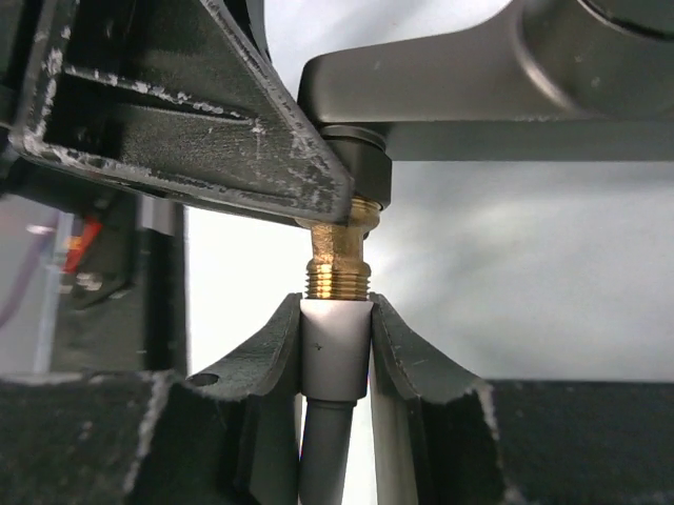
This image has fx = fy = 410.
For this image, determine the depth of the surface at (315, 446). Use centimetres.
11.3 centimetres

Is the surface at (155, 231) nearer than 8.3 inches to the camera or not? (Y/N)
N

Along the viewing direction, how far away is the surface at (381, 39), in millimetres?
231 millimetres

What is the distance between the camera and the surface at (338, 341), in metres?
0.114 metres

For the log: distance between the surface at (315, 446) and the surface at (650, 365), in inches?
4.1 inches

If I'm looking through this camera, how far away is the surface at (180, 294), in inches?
11.1 inches

